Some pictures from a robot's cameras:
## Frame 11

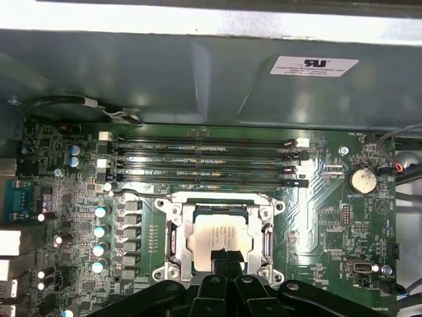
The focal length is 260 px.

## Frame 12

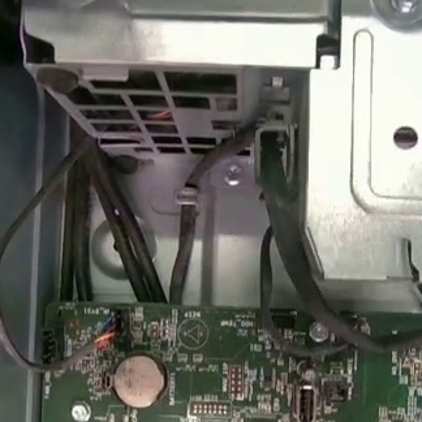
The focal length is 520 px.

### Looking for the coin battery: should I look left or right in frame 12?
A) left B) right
A

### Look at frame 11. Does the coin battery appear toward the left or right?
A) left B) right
B

